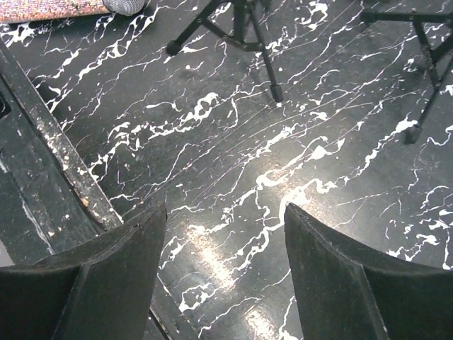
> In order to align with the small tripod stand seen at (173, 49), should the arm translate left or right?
Left.
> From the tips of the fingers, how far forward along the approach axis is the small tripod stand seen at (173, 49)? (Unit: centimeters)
Approximately 30.4cm.
